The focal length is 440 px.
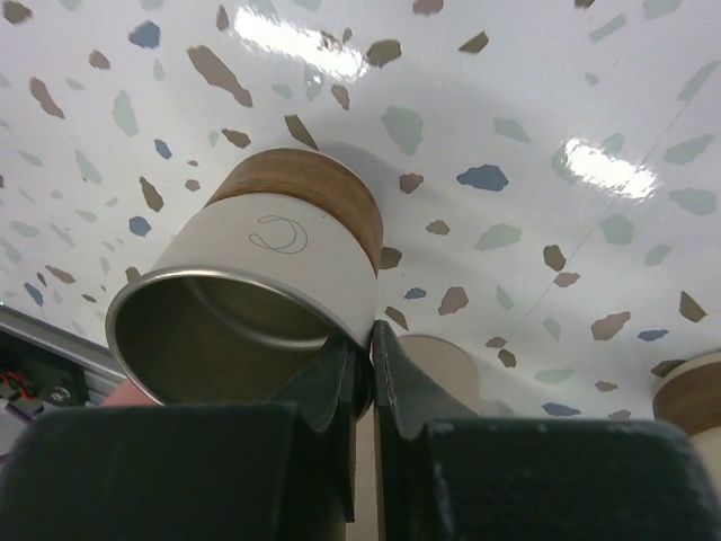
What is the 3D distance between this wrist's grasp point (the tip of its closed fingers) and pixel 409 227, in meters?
0.068

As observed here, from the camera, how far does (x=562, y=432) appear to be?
0.033 metres

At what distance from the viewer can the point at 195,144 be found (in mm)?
203

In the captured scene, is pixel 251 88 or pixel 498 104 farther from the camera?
pixel 251 88

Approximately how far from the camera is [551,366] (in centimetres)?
22.9

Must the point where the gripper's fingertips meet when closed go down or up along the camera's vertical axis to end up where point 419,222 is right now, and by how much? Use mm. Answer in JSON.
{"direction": "up", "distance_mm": 42}

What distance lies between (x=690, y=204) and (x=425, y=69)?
11.0cm

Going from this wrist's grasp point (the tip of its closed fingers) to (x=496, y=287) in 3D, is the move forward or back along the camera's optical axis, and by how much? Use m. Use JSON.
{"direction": "forward", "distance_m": 0.058}

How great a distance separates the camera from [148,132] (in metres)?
0.206

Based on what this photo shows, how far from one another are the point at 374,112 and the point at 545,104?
0.063 metres

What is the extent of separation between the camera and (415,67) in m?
0.159

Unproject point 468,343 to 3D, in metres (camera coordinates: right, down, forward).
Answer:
(0.052, 0.035, 0.234)

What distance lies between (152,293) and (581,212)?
0.160 meters

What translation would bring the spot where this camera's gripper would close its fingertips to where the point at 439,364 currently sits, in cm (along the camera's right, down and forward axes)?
(3.7, 2.6, 7.4)

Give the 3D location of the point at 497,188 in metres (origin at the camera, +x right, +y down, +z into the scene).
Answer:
(0.052, -0.036, 0.179)

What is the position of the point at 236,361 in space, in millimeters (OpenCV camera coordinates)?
(-48, 30, 158)

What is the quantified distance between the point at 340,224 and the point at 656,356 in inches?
6.63

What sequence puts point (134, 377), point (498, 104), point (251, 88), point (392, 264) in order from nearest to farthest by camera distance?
point (134, 377), point (498, 104), point (251, 88), point (392, 264)

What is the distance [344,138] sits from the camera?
7.18 inches

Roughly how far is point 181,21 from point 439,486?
0.197 meters

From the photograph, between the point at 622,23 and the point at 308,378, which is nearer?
the point at 308,378

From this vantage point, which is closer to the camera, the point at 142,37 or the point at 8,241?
the point at 142,37

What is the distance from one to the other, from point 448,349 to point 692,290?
111 mm

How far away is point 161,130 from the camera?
0.666ft

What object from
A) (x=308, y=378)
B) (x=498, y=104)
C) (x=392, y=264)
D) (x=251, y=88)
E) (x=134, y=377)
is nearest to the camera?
(x=308, y=378)

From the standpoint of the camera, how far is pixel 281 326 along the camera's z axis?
16.4cm

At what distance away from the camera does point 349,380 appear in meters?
0.094
